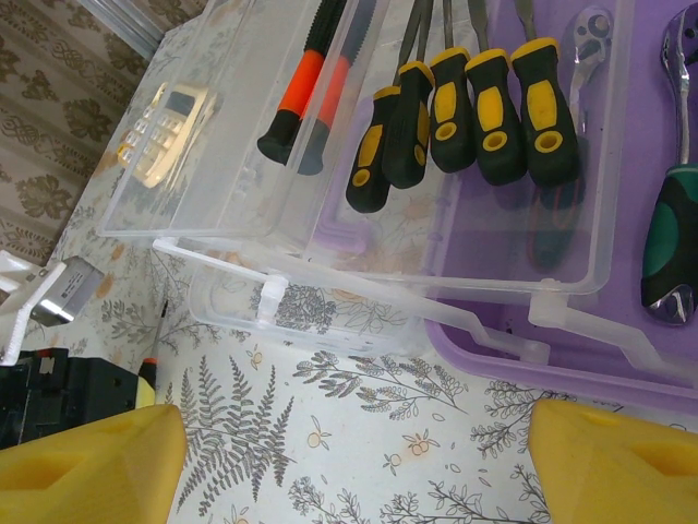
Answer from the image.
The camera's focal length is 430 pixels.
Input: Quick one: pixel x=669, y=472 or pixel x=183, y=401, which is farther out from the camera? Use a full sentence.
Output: In terms of distance to the camera, between pixel x=183, y=401 and pixel x=669, y=472 the larger belongs to pixel x=183, y=401.
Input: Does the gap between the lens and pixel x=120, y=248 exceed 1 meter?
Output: no
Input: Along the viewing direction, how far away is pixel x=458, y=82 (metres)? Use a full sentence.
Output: The estimated depth of pixel x=458, y=82 from the camera is 0.170 meters.
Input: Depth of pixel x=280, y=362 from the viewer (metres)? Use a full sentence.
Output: The distance between the camera and pixel x=280, y=362 comes out to 0.276 meters.
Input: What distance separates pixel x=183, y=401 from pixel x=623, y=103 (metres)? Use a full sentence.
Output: The distance separating pixel x=183, y=401 and pixel x=623, y=103 is roughly 0.314 meters.
